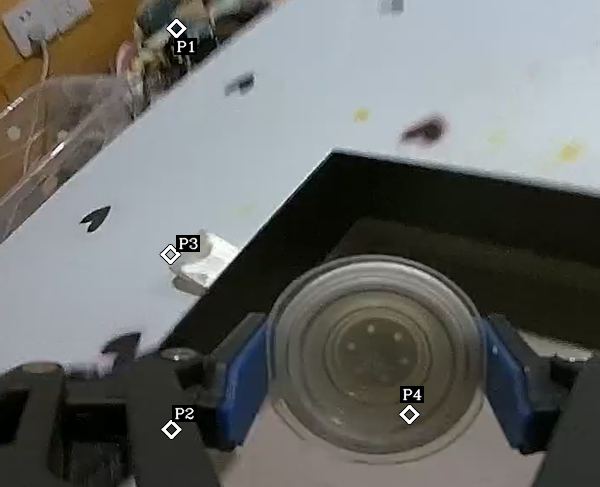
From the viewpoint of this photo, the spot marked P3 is forty-two centimetres away.
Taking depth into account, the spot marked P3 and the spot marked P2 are thirty-five centimetres apart.
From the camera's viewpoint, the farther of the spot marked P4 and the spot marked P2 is the spot marked P4.
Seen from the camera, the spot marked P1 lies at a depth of one hundred one centimetres.
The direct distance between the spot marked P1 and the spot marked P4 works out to ninety-nine centimetres.
